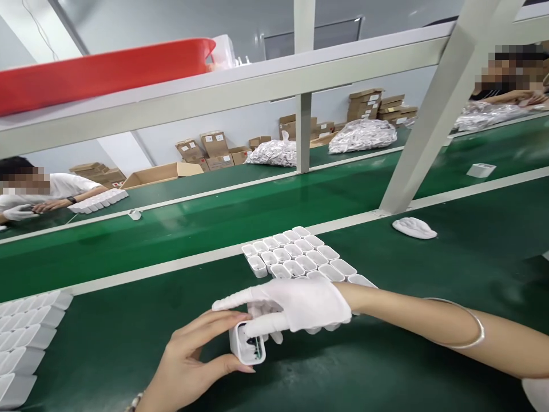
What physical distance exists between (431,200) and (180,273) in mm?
707

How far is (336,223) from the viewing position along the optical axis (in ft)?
1.783

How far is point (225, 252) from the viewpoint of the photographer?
1.443 ft

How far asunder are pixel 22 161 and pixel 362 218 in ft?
5.214

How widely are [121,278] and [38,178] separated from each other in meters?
1.093

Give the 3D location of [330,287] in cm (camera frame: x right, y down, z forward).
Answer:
(5.6, 11.4, 21.3)

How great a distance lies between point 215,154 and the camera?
10.202 ft

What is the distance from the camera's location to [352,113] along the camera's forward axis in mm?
4136

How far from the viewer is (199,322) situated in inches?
7.71

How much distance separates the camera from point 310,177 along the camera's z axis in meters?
0.863

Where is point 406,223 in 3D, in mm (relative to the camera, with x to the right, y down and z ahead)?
(291, 54, 511)

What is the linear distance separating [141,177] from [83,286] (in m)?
1.313

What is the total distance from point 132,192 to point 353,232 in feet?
3.688

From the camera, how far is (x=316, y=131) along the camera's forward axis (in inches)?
148.35

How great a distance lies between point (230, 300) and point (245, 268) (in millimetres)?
209

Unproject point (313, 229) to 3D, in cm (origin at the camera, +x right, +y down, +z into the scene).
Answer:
(9.4, 8.0, 51.6)

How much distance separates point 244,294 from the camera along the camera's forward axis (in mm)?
212

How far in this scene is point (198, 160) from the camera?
2.957m
